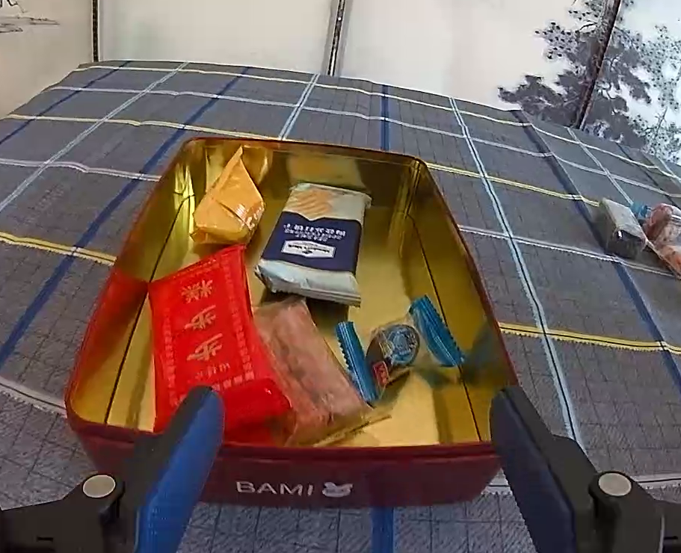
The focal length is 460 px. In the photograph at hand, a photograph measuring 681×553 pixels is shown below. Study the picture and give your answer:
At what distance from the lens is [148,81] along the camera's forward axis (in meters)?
0.576

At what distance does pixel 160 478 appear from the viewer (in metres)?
0.075

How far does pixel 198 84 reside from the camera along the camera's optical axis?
1.894 ft

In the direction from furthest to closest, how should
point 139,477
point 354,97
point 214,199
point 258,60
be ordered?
point 258,60
point 354,97
point 214,199
point 139,477

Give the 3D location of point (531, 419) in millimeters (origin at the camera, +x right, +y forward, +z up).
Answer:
(41, 89, -31)

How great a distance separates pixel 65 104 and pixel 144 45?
0.387 meters

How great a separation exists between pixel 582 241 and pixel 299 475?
35.0 cm

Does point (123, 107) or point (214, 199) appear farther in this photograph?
point (123, 107)

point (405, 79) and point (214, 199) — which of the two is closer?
point (214, 199)

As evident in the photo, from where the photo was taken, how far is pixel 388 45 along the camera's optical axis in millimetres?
773

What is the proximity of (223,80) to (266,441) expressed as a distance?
55.5 cm

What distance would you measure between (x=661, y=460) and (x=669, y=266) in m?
0.243

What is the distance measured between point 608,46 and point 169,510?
0.971 metres

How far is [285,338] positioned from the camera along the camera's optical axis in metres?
0.224

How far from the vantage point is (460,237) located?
0.258 metres

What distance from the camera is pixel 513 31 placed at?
722 mm

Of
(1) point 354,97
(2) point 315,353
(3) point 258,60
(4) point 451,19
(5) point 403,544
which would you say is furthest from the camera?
(3) point 258,60

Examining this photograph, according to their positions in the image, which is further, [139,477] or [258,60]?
[258,60]

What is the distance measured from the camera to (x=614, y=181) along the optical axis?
0.533 metres

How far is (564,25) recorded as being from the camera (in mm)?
697

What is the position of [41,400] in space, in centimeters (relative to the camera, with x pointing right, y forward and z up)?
(-15.0, 18.9, -6.2)

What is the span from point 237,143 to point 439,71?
2.009ft

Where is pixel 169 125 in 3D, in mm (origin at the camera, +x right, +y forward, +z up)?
(-186, 454, 163)
